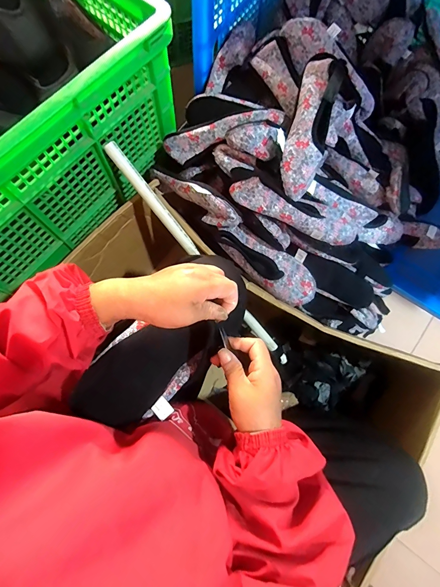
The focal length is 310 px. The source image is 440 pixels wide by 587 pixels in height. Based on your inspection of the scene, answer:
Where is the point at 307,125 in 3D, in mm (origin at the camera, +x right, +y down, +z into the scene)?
(152, -293, 543)

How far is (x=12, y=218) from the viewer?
498mm

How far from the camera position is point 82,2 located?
23.04 inches

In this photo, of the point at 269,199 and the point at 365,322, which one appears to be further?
the point at 365,322

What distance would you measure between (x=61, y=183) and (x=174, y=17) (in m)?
0.829

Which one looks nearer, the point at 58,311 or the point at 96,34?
the point at 58,311

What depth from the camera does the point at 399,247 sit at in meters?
0.929

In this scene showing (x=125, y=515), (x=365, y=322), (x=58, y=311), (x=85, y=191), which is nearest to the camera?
(x=125, y=515)

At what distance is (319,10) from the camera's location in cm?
82.4

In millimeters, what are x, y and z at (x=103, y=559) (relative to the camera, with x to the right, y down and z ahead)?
(-75, 170, 200)

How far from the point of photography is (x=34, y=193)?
1.642 ft

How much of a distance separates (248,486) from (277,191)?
461mm

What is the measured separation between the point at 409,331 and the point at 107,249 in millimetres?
863

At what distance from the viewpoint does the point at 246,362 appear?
1.270 feet

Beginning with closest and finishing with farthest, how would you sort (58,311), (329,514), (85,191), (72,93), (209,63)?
(58,311), (329,514), (72,93), (85,191), (209,63)

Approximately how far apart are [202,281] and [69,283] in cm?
14.2

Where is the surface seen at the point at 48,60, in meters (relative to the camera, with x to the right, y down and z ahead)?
(-0.316, -0.431, 0.576)

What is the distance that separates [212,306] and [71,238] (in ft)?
1.388

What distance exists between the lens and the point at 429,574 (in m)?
1.054

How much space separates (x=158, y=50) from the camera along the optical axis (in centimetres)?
51.9

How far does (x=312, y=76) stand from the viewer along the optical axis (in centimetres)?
56.6

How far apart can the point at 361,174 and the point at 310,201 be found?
165 mm

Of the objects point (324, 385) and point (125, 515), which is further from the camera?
point (324, 385)
